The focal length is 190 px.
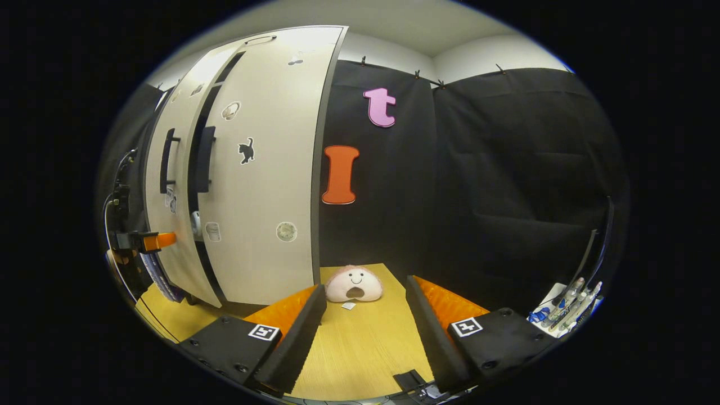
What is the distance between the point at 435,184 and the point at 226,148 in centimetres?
106.1

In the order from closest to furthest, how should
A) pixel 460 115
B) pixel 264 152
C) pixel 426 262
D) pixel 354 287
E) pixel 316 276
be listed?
pixel 264 152
pixel 316 276
pixel 354 287
pixel 460 115
pixel 426 262

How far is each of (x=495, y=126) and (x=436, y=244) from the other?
34.60 inches

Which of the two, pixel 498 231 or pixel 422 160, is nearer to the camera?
pixel 498 231

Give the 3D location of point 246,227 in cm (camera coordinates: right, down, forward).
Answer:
(-24.5, 5.0, 32.8)

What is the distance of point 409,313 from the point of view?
551 mm

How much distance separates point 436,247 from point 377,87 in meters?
1.197

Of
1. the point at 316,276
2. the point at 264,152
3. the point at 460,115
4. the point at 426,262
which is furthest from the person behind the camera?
the point at 426,262

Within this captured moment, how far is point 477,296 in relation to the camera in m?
0.740

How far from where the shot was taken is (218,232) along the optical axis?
30.8 centimetres

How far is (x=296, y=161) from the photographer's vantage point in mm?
345

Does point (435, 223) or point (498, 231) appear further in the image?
point (435, 223)

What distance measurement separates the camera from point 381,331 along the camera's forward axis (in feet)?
1.489

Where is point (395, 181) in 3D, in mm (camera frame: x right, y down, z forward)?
(197, -162, 984)

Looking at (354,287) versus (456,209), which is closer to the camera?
(354,287)

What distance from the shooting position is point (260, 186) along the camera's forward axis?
32.6 centimetres

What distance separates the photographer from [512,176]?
0.634m

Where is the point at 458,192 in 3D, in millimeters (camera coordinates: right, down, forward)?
(562, -96, 918)

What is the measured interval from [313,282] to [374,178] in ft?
2.302

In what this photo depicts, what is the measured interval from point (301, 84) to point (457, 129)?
956 mm

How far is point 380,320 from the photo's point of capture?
1.695 feet

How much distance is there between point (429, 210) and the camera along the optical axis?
3.448 ft

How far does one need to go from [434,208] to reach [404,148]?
0.457 metres
